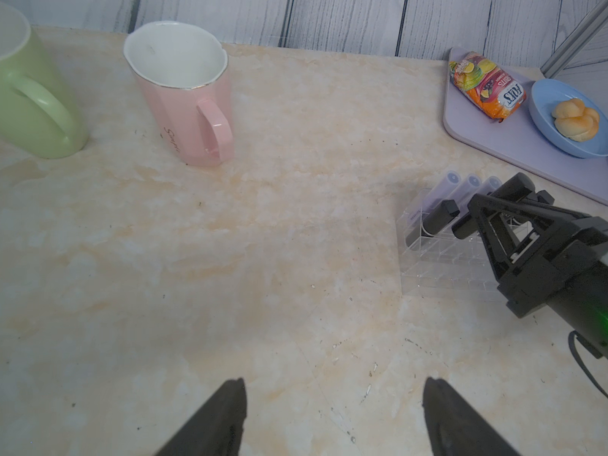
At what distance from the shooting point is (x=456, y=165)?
0.396 meters

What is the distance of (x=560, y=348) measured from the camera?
288 mm

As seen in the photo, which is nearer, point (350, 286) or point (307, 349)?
point (307, 349)

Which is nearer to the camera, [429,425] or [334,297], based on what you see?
[429,425]

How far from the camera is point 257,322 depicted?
25.5cm

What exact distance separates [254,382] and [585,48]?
0.919m

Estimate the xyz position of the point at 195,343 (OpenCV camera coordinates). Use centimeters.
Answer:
(-9.8, 10.1, 24.0)

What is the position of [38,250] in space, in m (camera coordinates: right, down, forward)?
(-0.241, 0.020, 0.258)

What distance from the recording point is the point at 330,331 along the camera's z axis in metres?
0.261

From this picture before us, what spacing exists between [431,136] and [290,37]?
283 millimetres

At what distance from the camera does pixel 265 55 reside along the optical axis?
1.428 feet

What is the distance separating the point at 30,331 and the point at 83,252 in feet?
0.227

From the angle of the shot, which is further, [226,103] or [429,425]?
[226,103]

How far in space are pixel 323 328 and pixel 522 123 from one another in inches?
21.18

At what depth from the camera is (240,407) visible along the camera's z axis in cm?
8.7

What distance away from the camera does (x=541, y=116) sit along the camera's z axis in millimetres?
444

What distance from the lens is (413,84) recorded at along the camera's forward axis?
472 mm

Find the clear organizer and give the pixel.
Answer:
(444, 271)
